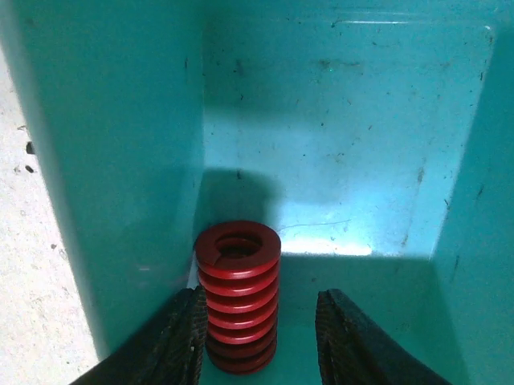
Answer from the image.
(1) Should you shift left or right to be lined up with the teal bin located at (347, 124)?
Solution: right
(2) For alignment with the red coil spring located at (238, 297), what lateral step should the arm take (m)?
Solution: left by 0.009 m
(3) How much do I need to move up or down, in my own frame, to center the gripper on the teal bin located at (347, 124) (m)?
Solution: up by 0.048 m
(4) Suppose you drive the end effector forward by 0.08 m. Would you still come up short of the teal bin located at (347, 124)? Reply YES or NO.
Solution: NO
